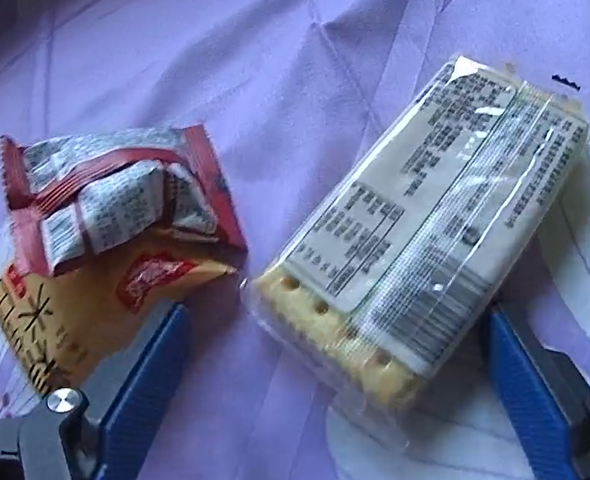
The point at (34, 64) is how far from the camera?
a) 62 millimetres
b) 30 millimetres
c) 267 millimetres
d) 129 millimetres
c)
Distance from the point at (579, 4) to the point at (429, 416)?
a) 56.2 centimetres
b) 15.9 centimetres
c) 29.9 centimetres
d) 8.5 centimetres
b)
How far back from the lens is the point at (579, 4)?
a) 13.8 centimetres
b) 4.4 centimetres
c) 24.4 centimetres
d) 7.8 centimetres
a)
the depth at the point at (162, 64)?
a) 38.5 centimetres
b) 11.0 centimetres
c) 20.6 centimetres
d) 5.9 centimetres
c)
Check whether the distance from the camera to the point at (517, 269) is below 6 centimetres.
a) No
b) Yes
a)
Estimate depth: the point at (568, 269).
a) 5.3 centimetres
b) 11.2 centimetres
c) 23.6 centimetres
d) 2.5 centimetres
b)
